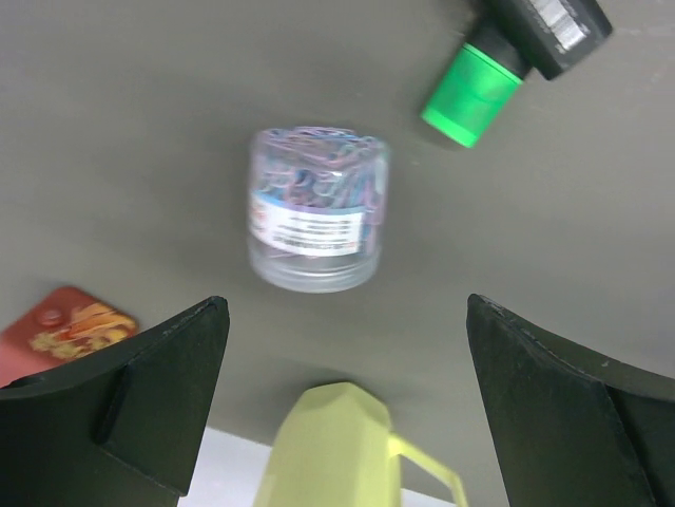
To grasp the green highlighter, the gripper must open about 27 millimetres.
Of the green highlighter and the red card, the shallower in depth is the green highlighter.
